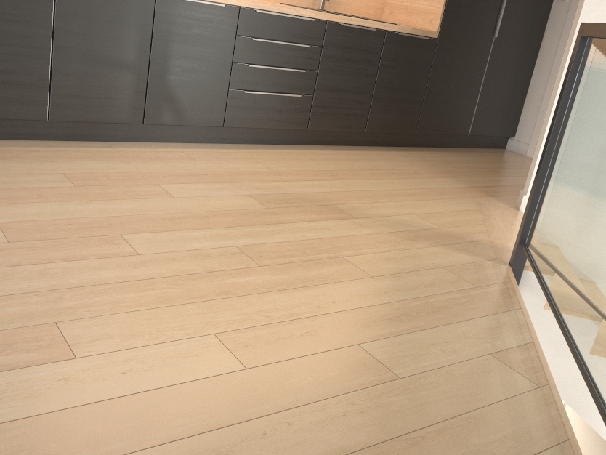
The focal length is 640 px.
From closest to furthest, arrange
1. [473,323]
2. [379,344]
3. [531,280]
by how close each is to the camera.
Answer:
[379,344]
[473,323]
[531,280]

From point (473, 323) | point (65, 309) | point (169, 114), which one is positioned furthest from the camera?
point (169, 114)

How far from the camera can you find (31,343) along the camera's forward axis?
5.19ft

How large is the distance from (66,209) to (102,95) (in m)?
1.07

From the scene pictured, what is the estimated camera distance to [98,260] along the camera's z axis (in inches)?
81.8

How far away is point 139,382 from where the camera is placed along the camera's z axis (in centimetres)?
151

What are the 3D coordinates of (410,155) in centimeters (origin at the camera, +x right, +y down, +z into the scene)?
(75, -50, 453)

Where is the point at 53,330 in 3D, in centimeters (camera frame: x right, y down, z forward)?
(-64, 26, 165)

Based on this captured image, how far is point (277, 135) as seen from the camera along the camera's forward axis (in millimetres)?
4100

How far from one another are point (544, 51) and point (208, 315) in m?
4.33

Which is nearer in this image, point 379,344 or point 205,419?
point 205,419

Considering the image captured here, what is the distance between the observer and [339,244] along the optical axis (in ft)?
8.57

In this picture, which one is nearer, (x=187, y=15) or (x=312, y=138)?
(x=187, y=15)

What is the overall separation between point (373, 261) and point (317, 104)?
6.14 feet

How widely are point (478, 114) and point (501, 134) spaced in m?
0.38

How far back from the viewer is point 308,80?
158 inches

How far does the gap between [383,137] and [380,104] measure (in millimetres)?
291

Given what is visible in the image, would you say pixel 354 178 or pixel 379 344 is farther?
pixel 354 178

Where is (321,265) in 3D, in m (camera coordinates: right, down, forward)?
(0.07, 0.14, 2.37)

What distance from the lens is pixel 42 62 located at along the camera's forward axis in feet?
10.1

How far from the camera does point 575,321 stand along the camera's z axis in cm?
188

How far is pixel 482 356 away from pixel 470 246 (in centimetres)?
101

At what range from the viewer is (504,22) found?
191 inches
